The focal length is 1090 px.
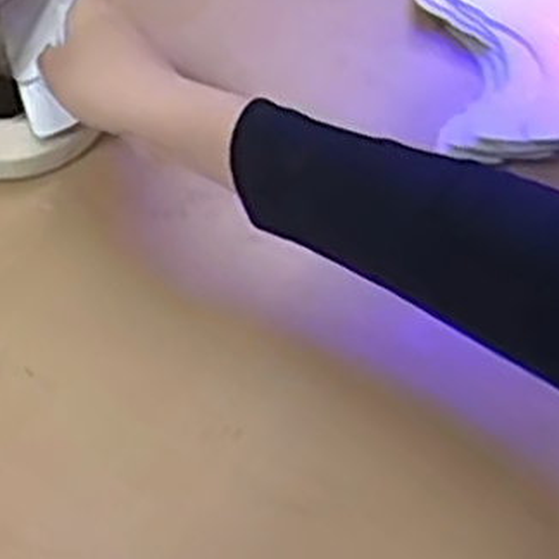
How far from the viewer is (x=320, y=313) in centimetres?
56.1

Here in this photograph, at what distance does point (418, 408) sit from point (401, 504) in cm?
4.9

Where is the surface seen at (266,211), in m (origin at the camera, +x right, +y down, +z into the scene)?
(-0.006, -0.031, 0.506)

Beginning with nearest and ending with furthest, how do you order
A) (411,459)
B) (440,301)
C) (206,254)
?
(440,301) → (411,459) → (206,254)

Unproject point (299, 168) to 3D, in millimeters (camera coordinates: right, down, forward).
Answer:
(9, -49, 484)

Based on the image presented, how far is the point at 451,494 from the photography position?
0.516 m

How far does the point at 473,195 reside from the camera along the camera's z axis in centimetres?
46.4

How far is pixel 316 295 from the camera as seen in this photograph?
56.3 cm

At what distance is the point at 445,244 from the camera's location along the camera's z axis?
47.2 centimetres

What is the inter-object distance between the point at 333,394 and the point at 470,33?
21.7 cm

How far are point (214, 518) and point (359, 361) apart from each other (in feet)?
0.352

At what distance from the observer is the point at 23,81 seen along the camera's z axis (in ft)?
2.002

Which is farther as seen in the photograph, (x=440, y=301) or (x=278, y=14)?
(x=278, y=14)

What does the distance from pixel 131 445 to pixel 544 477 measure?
195 mm

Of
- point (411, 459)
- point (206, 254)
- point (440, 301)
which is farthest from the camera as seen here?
point (206, 254)

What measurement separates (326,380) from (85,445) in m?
0.125

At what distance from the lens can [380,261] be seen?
490mm

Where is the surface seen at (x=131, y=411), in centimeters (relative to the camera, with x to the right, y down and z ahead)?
(-7.4, 6.6, 54.2)

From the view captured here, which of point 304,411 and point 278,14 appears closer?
point 304,411

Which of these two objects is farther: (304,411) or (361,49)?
(361,49)

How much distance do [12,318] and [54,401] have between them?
0.053 metres

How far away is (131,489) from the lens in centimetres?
52.2

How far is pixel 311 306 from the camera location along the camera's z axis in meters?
0.562
